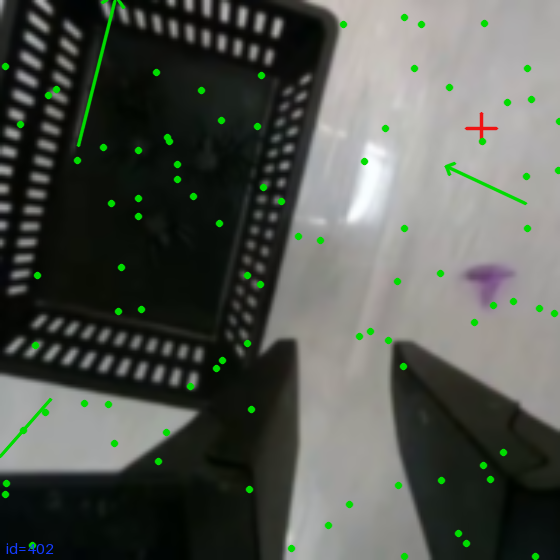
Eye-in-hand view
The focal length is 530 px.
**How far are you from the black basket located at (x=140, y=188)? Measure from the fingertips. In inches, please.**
~6.3 inches

